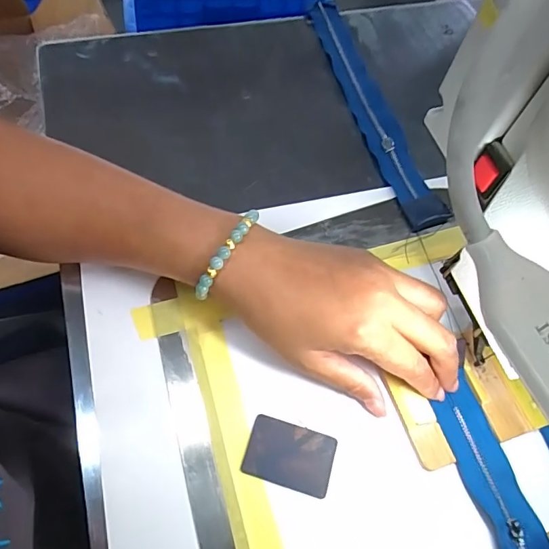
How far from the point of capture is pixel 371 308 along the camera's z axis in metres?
0.248

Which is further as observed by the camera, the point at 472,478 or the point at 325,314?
the point at 472,478

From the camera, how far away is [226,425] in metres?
0.276

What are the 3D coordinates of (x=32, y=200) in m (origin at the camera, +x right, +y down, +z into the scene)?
(-0.149, -0.046, 0.278)

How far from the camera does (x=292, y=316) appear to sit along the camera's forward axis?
25.4cm

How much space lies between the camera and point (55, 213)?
11.08 inches

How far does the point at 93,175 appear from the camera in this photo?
0.953 ft

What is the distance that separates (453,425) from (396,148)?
0.742ft

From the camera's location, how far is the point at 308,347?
26.0 cm

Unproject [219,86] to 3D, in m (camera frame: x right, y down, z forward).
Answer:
(-0.051, -0.173, 0.416)

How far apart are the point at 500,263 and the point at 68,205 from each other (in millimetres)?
245

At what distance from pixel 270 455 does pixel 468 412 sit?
0.428 feet

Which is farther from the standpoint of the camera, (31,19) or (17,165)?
(31,19)

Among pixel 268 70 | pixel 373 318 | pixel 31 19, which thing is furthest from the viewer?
pixel 31 19

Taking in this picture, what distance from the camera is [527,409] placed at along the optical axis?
290 mm

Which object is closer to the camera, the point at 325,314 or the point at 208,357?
the point at 325,314

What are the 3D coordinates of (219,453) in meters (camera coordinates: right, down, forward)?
(-0.032, 0.106, 0.269)

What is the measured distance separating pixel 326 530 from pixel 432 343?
12.6cm

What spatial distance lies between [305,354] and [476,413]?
12.4 centimetres

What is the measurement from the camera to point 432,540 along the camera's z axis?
10.35 inches

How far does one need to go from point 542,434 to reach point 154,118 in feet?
1.248

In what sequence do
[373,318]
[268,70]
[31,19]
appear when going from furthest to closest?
[31,19] → [268,70] → [373,318]

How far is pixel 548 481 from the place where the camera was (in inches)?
10.95
